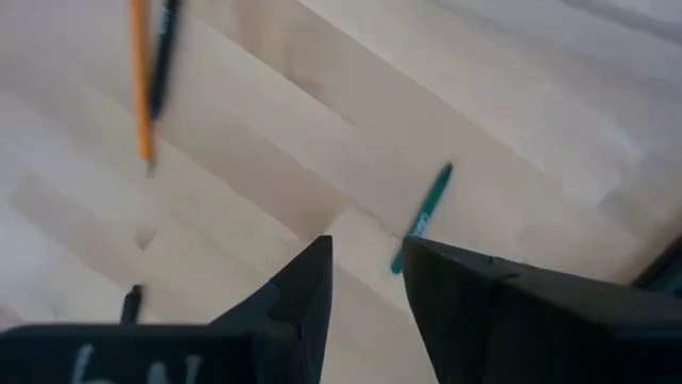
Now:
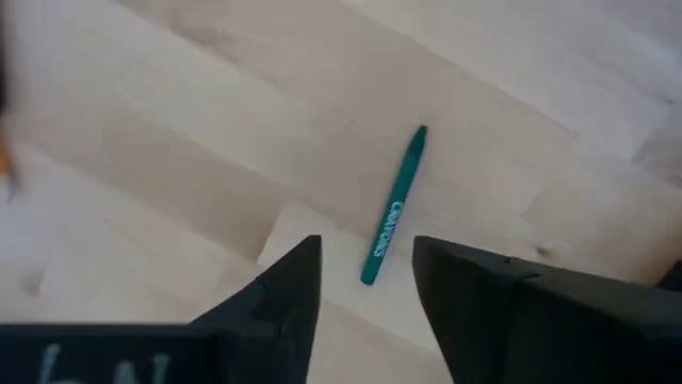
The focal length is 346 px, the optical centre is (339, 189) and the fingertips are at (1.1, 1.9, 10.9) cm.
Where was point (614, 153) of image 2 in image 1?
[585, 199]
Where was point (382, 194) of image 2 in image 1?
[415, 208]
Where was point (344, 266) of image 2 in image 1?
[380, 259]
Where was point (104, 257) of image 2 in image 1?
[203, 229]
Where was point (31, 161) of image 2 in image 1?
[168, 152]
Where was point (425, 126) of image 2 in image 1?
[451, 164]
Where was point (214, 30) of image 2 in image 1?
[313, 80]
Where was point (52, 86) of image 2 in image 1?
[195, 102]
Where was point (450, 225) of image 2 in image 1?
[463, 237]
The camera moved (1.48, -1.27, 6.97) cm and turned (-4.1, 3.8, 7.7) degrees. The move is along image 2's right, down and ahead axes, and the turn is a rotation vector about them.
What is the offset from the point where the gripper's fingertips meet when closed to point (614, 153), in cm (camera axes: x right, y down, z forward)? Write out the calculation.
Same point in image 1: (585, 199)
Lens distortion: small
Without the rotation = (585, 199) rotated by (4.1, -3.8, -7.7) degrees = (550, 144)
Disparity in x = 550 - 614 = -64 px
Pixels from centre = 550 - 339 = 211 px
Depth = (focal length * move right - pixels from centre * move ahead) / disparity = (346 * 1.48 - 211 * 6.97) / (-64) = (512.08 - 1470.67) / (-64) = -958.59 / (-64) = 15.0 cm
Right of the camera: about 12.1 cm
Down from the camera: about -1.6 cm
Offset = (right, down, depth) - fingertips = (12.1, -1.6, 15.0) - (1.1, 1.9, 10.9) = (11.0, -3.5, 4.1) cm
Between the fingers? no
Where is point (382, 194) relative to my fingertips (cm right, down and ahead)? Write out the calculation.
Same point in image 1: (415, 208)
Lens distortion: small
Without the rotation = (415, 208) rotated by (4.1, -3.8, -7.7) degrees = (391, 175)
Disparity in y = 175 - 194 = -19 px
Pixels from centre = 175 - 189 = -14 px
Depth = (focal length * move down - pixels from centre * move ahead) / disparity = (346 * (-1.27) - (-14) * 6.97) / (-19) = (-439.42 - (-97.58)) / (-19) = -341.84 / (-19) = 18.0 cm
Right of the camera = (x - centre x) * depth / focal length = (382 - 339) * 18.0 / 346 = 2.2 cm
Down from the camera = (y - centre y) * depth / focal length = (194 - 189) * 18.0 / 346 = 0.3 cm
Offset = (right, down, depth) - fingertips = (2.2, 0.3, 18.0) - (1.1, 1.9, 10.9) = (1.1, -1.6, 7.1) cm
Between the fingers? no
